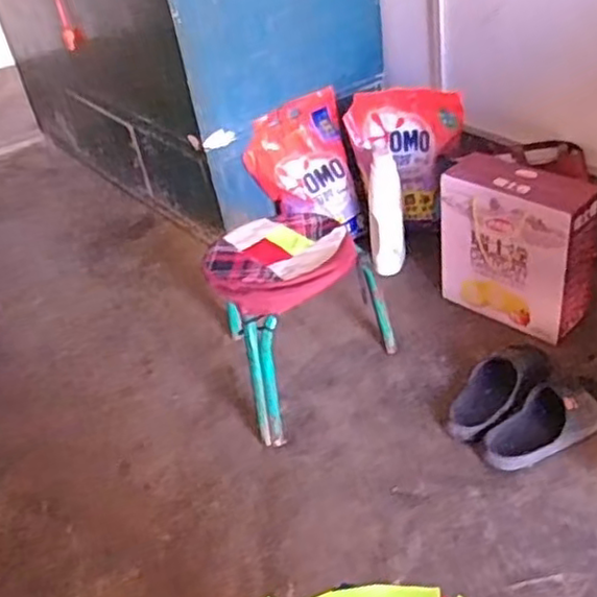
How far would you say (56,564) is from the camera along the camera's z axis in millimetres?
1147

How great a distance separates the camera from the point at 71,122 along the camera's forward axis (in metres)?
2.310

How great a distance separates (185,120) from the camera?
5.464 feet

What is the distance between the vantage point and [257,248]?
1.295 metres

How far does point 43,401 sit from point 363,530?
0.720m

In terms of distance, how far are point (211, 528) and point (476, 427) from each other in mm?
485

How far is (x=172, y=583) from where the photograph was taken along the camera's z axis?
1102 mm

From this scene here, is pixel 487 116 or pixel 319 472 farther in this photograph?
pixel 487 116

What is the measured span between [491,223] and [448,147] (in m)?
0.324

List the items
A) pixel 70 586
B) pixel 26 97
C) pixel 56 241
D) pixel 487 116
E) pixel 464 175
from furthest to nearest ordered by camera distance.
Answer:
pixel 26 97 → pixel 56 241 → pixel 487 116 → pixel 464 175 → pixel 70 586

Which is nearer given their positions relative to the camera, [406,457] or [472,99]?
[406,457]

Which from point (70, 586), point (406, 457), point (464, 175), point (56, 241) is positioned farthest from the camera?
point (56, 241)

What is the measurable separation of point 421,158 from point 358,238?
24.5cm

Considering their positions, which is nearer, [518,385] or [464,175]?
[518,385]

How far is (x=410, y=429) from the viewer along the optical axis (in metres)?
1.279

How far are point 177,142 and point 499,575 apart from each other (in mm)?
1247

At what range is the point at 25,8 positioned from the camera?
2073 mm

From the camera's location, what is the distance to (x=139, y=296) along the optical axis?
1.732 m

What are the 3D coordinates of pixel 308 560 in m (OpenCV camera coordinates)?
(0.017, 0.415, 1.108)

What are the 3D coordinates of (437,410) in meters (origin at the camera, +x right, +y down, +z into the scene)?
(0.261, 0.210, 1.294)

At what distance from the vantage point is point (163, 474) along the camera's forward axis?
126.8 cm

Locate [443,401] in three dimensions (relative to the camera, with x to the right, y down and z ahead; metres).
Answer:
(0.274, 0.195, 1.308)

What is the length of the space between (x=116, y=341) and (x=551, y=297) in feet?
3.085
